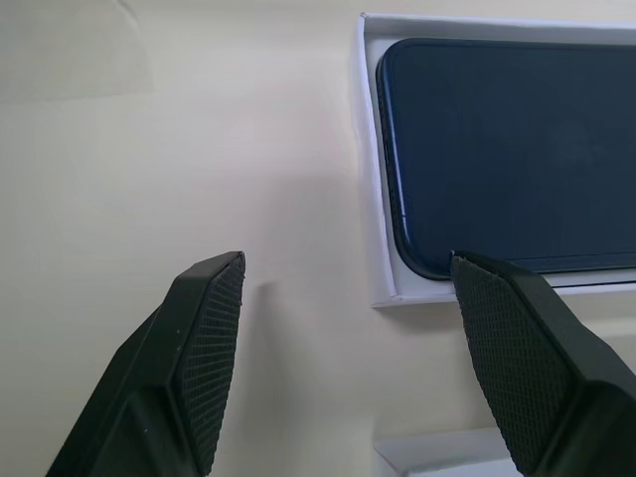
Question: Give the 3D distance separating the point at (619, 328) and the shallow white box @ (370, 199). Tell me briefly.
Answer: About 80 mm apart.

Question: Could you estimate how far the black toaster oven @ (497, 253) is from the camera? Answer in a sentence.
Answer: I can't see the black toaster oven here.

